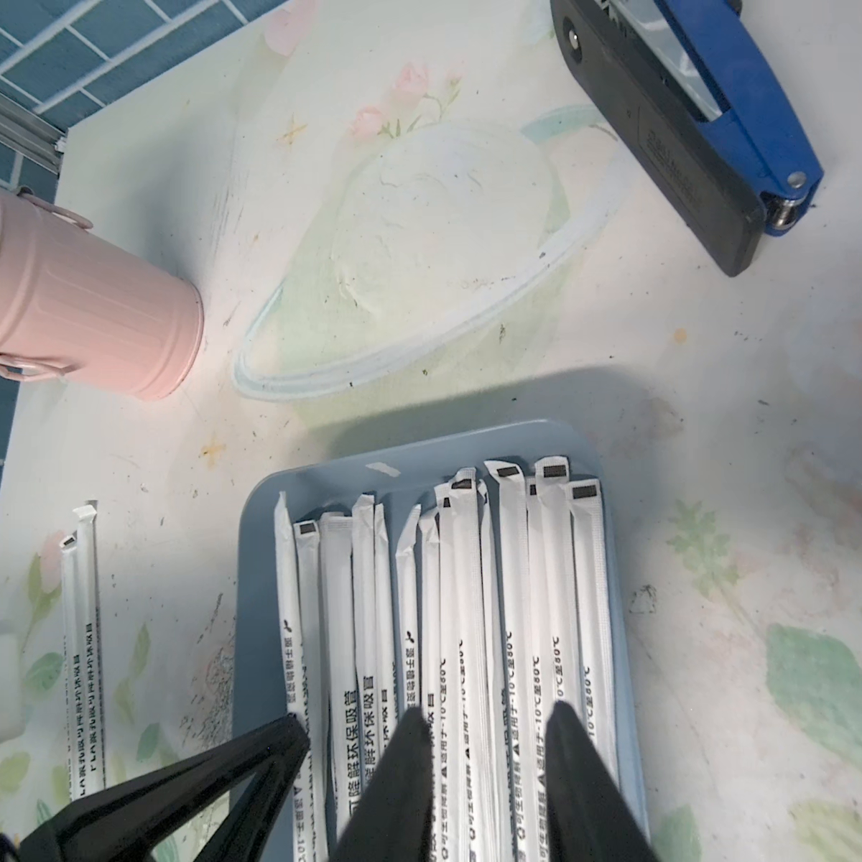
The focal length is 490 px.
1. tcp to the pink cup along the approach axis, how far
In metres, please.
0.229 m
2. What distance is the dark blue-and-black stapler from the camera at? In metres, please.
0.210 m
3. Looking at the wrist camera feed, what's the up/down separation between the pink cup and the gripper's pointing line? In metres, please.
Up 0.025 m
